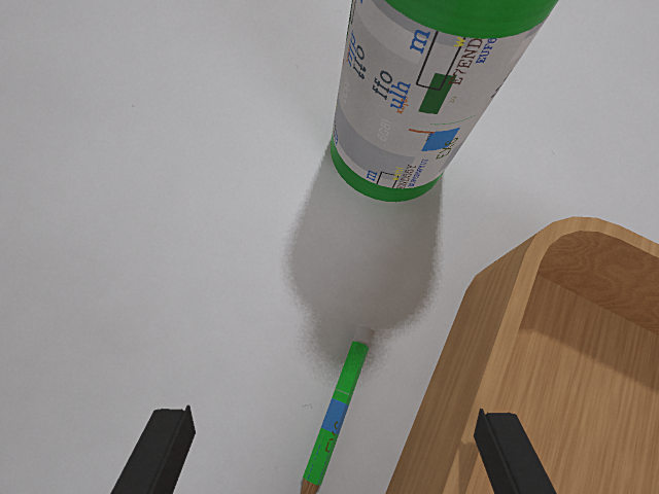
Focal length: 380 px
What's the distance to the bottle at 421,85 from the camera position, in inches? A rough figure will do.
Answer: 5 in
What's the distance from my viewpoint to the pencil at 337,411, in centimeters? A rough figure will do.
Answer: 17 cm
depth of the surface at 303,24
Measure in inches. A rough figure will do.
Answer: 10 in
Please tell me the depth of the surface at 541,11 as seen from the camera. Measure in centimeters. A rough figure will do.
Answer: 12 cm
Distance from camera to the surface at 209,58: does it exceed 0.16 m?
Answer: yes
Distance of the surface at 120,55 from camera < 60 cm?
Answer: yes
